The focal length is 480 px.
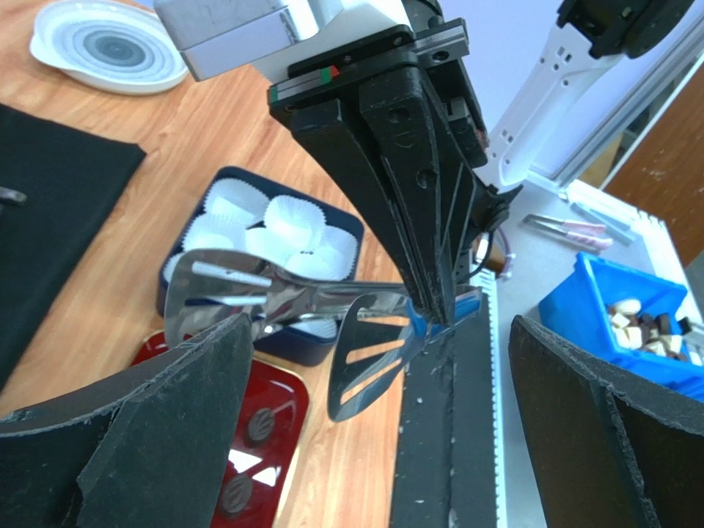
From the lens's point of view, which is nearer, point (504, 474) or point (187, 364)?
point (187, 364)

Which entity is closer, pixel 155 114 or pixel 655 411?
pixel 655 411

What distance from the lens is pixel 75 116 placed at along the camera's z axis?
59.3 cm

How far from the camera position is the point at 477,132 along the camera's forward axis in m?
0.219

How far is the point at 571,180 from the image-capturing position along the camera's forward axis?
921mm

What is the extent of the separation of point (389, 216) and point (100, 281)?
0.386 metres

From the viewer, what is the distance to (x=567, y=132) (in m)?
0.855

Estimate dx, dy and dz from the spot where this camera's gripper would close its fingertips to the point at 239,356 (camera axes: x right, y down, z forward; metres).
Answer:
(-0.040, 0.006, -0.013)

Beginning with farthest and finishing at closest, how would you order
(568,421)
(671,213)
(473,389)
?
(671,213) > (473,389) > (568,421)

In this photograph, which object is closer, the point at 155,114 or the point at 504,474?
the point at 504,474

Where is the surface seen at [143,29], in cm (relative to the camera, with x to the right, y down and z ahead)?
(-30.5, -34.4, 71.7)

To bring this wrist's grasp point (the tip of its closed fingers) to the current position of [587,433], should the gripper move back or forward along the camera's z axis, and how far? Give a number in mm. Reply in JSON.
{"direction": "back", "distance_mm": 61}

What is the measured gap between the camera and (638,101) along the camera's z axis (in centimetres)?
76.1

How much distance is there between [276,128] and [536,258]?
0.459 meters

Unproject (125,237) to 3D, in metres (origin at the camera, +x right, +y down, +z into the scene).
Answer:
(-0.241, -0.028, 0.522)

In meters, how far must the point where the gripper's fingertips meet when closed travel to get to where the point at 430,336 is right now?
0.094

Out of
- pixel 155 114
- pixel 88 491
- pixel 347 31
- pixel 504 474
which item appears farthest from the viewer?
pixel 155 114

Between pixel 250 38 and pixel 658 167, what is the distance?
105.49 inches

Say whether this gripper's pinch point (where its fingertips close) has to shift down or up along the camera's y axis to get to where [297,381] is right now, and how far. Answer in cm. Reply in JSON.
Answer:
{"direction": "down", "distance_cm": 9.7}

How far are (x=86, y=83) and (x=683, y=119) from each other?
246.4 cm

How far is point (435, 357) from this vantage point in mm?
575

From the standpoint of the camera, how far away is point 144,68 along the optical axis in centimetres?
67.3

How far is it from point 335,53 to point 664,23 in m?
0.369

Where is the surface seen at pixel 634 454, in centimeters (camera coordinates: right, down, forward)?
(4.4, 3.0, 7.1)

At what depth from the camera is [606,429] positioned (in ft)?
0.265

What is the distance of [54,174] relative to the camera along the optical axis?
0.525 metres

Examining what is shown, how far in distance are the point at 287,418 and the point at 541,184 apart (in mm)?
699
